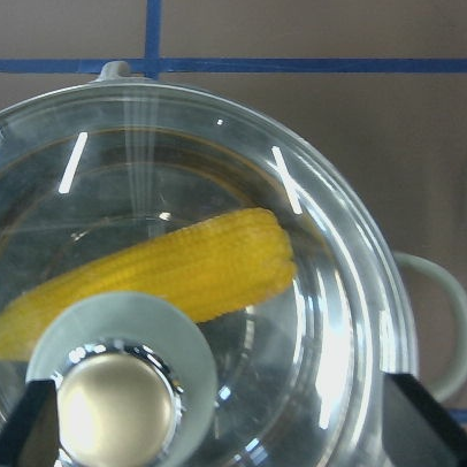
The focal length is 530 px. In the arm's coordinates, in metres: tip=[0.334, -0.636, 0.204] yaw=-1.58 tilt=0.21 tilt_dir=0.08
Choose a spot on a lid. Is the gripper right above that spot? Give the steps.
Lid: pixel (123, 150)
Going straight down, the gripper lands at: (211, 362)
Offset right in the image: about -0.040 m
Offset up in the image: about 0.092 m
Image right, in the arm's axes = (cos(yaw), sin(yaw)) = (cos(-1.58), sin(-1.58)) = (-0.009, -1.000)
Image up, in the arm's axes = (-sin(yaw), cos(yaw)) = (1.000, -0.009)
Move = offset right * image right + offset up * image up = -0.040 * (-0.009, -1.000) + 0.092 * (1.000, -0.009) = (0.092, 0.039) m
Goal = tip + move = (0.334, -0.636) + (0.092, 0.039) = (0.426, -0.597) m
Distance to move = sqrt(0.092^2 + 0.039^2) = 0.100 m
Lined up (within 0.02 m)? 0.100 >= 0.02, so no
